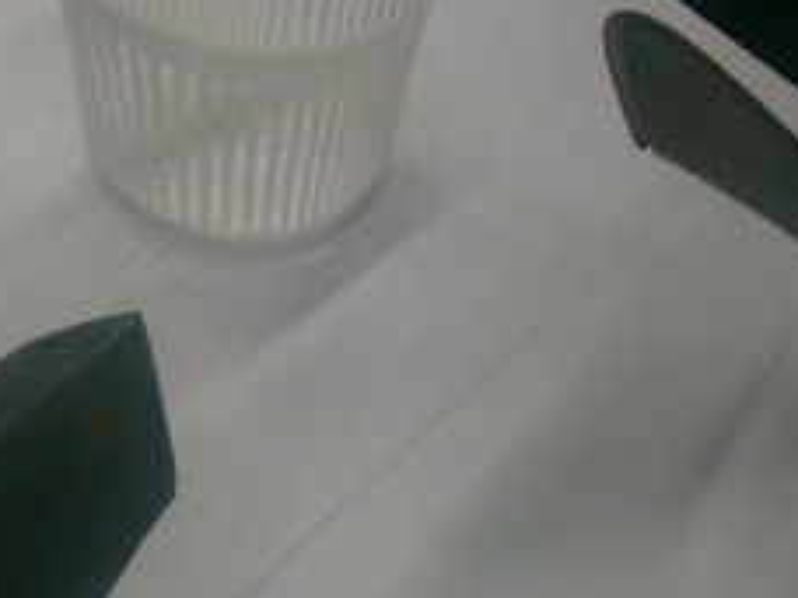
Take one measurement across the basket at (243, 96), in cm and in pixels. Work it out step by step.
True size ≈ 11.1 cm
Edges: (82, 117), (397, 117)
Size in the image = 397 − 82 = 315 px
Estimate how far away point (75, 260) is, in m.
0.269
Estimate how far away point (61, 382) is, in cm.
6.9
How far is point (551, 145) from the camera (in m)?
0.396
